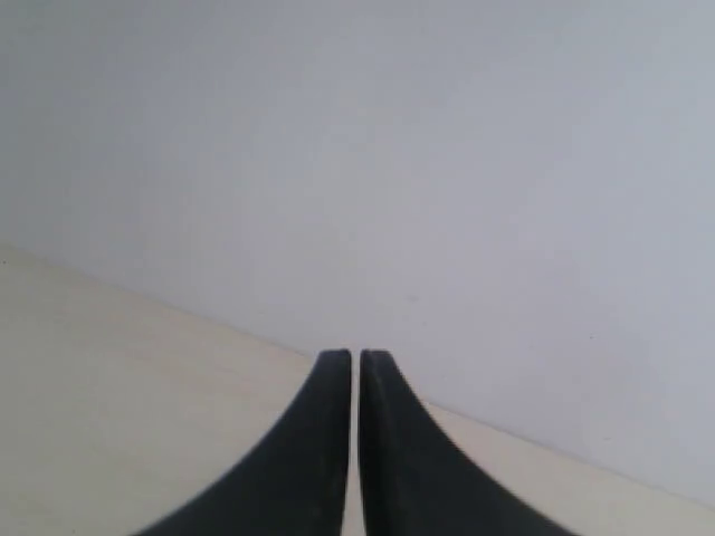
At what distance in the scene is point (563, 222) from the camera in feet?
2.068

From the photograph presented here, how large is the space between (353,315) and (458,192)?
0.202 metres

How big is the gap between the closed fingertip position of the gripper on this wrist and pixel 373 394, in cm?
2.5

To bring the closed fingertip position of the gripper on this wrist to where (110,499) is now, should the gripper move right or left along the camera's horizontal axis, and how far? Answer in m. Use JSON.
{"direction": "left", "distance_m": 0.172}

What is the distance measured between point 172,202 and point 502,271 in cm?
39.9

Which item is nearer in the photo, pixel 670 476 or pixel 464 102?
pixel 464 102

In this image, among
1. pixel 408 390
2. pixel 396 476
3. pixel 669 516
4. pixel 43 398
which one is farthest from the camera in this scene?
pixel 669 516

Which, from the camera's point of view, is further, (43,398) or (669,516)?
(669,516)

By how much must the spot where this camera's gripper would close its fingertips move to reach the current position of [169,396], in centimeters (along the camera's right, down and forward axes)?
(-17.7, 11.3, 40.1)

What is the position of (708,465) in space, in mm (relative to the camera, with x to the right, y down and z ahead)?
(469, 295, 736)

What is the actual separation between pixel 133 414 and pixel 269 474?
1.509ft

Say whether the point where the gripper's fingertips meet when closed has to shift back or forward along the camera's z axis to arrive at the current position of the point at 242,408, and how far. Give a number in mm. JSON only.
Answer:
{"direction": "forward", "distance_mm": 429}

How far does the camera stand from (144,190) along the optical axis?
0.643 metres

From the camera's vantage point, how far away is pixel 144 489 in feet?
1.335

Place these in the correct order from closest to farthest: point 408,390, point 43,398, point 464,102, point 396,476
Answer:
point 396,476 → point 408,390 → point 43,398 → point 464,102

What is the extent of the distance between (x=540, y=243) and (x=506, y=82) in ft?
0.626

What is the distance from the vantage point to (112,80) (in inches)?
23.72

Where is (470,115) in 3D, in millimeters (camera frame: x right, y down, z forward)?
(124, -138, 594)

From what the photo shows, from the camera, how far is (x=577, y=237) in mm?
636

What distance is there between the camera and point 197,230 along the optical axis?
658 millimetres

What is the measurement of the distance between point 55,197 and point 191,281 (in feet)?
0.598

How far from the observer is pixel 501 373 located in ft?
2.322

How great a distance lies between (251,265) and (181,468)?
27.7 cm

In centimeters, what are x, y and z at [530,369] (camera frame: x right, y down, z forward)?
(22.1, 16.0, 70.0)

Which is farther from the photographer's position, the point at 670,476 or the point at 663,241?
the point at 670,476

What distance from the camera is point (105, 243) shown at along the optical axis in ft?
2.185

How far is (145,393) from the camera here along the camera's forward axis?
0.512 m
